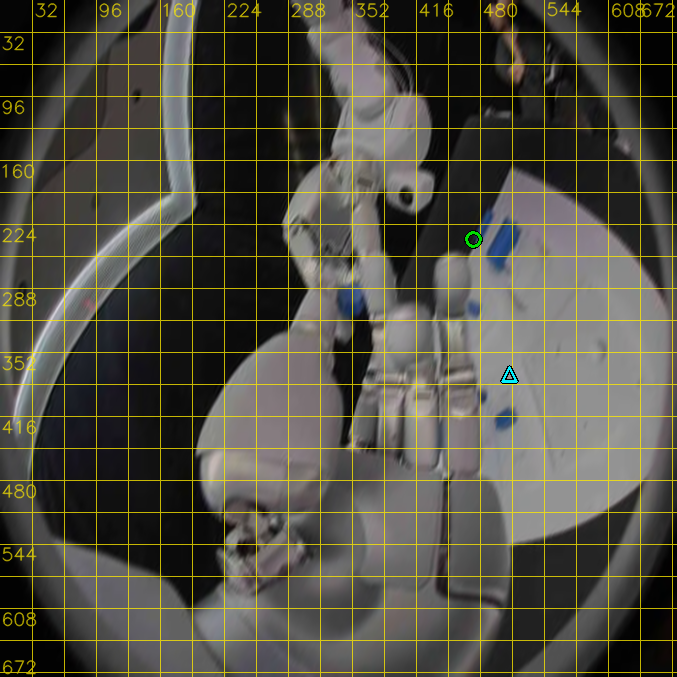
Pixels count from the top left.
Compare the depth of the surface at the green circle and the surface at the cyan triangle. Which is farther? surface at the green circle
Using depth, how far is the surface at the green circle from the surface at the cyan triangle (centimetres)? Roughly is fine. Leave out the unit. 25
